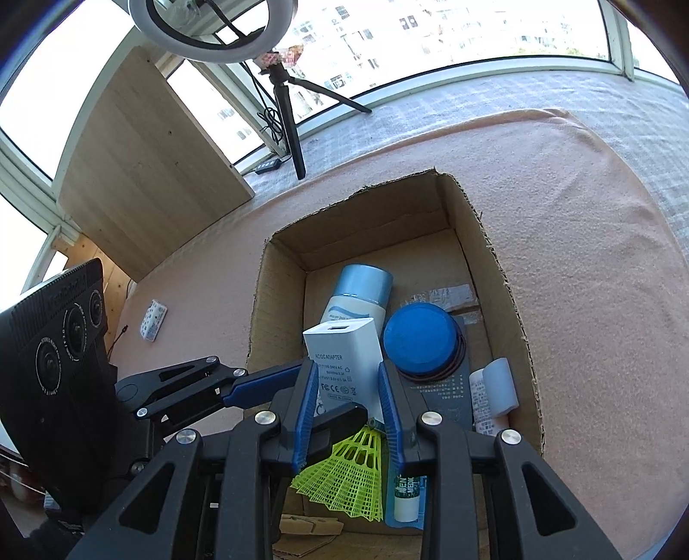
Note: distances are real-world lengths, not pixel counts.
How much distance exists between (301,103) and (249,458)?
1.888 ft

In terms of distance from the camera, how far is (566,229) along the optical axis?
0.543 ft

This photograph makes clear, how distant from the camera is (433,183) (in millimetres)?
183

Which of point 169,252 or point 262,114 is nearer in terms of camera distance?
point 262,114

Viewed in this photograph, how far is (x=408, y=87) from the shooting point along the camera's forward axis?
1.219 ft

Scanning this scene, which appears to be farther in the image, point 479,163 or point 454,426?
point 479,163

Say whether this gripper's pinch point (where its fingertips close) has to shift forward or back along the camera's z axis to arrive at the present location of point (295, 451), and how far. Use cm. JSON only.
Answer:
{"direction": "back", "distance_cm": 6.1}

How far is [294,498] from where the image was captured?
163 mm

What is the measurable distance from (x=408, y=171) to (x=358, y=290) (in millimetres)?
179

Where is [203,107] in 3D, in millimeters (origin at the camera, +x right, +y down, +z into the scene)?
(-306, -413, 402)

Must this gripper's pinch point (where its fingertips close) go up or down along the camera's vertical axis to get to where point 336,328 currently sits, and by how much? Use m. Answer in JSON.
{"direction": "up", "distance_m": 0.022}

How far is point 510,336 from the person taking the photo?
0.122 meters

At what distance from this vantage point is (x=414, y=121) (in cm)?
33.3

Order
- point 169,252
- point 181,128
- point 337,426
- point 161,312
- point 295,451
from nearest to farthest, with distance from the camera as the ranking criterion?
point 295,451
point 337,426
point 181,128
point 161,312
point 169,252

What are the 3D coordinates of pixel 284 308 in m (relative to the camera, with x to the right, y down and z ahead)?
(-0.054, 0.008, 0.231)

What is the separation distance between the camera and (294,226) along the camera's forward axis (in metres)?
0.225

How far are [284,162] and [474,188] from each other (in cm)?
36.8

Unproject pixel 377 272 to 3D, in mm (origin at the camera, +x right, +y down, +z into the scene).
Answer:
(24, -20, 200)

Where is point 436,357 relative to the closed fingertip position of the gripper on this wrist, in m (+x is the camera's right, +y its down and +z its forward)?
(0.057, 0.000, 0.031)

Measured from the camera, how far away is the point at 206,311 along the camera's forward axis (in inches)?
13.98

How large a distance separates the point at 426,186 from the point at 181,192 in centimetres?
47.3

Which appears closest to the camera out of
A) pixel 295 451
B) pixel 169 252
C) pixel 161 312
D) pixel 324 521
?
pixel 295 451

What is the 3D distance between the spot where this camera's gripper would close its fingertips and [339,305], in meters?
0.074

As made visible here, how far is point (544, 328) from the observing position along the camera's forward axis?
0.497 ft

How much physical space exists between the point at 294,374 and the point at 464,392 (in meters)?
0.107

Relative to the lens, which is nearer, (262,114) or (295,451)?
(295,451)

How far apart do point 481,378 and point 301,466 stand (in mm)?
120
